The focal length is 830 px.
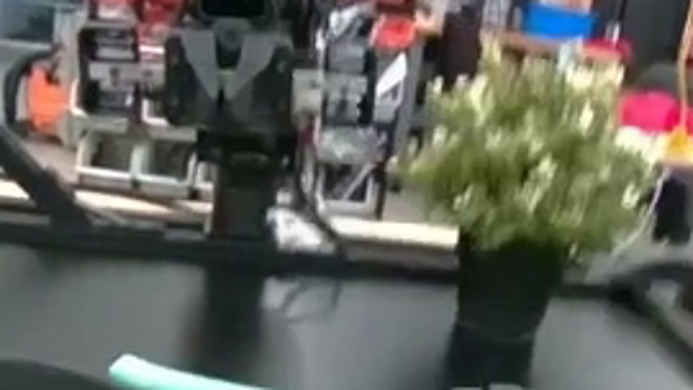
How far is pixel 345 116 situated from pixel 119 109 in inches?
5.81

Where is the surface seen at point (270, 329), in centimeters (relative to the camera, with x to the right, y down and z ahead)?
(-5.2, 9.5, 58.2)

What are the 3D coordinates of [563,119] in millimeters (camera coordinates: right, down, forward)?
(143, -49, 542)

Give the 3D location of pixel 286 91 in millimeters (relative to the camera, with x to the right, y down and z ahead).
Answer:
(-38, -66, 549)

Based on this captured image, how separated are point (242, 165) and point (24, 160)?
0.567ft

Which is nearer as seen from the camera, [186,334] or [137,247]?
[186,334]

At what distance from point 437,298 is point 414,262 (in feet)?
0.181

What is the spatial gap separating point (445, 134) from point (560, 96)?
0.082m

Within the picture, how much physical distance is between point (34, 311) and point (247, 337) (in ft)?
0.464

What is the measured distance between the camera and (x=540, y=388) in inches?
21.57

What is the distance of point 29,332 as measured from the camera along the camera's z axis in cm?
53.0

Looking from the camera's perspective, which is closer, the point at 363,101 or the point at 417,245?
the point at 363,101

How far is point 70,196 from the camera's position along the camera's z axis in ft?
2.303

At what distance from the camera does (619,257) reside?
0.769 meters

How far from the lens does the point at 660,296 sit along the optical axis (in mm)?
739

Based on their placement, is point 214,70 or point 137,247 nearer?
point 214,70

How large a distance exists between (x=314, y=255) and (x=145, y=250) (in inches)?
5.52

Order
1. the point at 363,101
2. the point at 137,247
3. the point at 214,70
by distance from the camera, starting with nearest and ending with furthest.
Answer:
the point at 214,70 → the point at 363,101 → the point at 137,247

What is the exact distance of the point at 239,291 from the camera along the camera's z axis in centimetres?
64.3

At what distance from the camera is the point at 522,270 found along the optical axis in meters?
0.573

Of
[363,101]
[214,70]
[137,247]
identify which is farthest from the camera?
[137,247]

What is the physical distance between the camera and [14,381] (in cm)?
33.3

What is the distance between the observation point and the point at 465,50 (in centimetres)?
271.9
